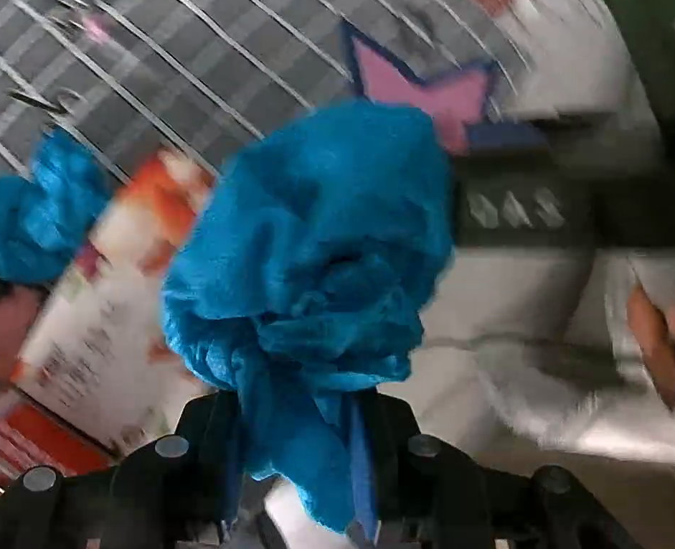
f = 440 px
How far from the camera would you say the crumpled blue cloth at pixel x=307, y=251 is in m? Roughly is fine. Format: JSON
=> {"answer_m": 0.08}
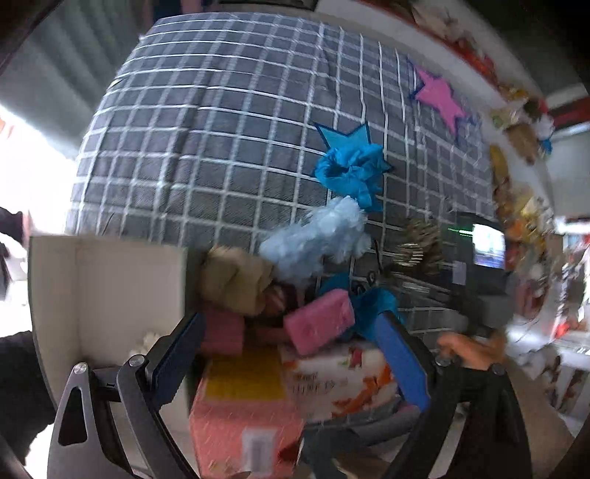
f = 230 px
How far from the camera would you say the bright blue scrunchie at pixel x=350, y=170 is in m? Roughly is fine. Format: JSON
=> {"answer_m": 0.24}
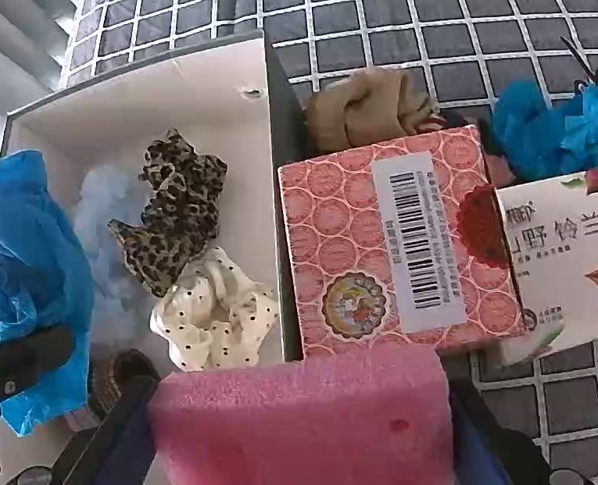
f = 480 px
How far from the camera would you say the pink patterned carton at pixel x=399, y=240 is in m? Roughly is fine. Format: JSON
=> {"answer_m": 0.16}
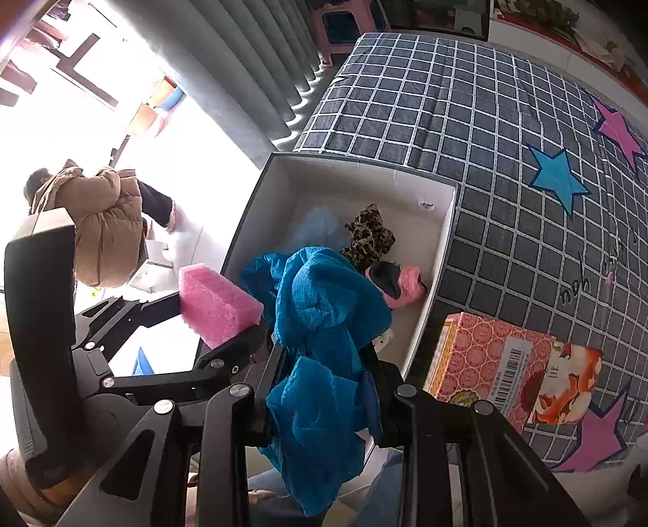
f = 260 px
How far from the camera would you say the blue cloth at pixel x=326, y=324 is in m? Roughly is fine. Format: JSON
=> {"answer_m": 0.10}
